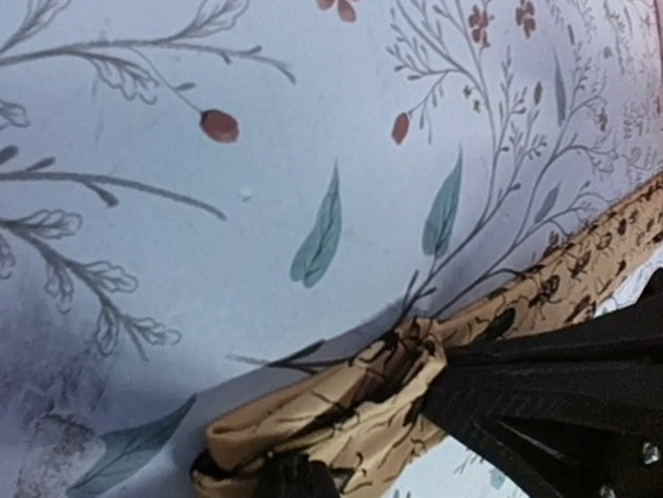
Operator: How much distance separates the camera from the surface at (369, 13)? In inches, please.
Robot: approximately 4 inches
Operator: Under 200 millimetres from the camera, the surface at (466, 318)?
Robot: yes
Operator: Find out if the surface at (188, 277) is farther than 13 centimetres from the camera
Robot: no
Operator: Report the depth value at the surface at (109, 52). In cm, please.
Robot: approximately 7 centimetres
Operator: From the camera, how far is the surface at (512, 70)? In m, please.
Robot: approximately 0.15 metres
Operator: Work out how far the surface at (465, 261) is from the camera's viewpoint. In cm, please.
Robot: approximately 15 centimetres
